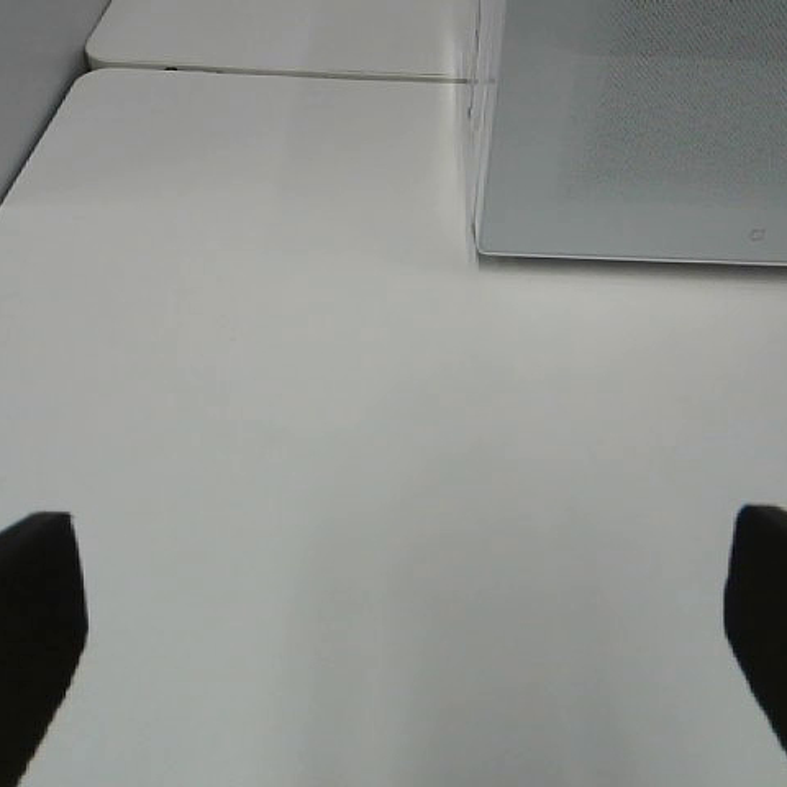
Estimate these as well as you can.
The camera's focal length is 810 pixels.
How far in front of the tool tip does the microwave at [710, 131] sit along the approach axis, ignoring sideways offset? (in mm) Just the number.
368
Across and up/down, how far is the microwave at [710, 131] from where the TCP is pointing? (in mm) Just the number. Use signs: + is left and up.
(-174, +29)
